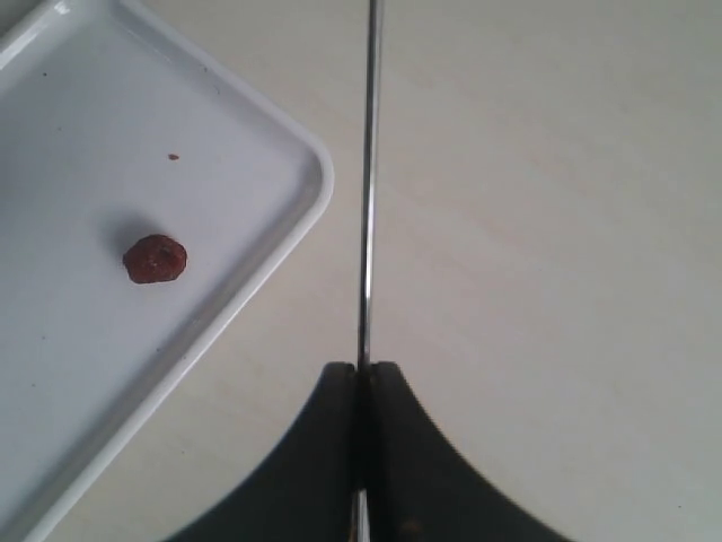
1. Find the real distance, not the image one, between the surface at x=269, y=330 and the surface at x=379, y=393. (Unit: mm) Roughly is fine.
About 185 mm apart.
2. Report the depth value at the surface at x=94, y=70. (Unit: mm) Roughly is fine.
307 mm, roughly.
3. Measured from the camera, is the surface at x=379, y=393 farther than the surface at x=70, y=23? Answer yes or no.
no
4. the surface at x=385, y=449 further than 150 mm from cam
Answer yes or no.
no
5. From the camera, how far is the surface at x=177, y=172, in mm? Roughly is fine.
About 295 mm.
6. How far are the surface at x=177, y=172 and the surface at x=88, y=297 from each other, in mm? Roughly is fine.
They're about 77 mm apart.
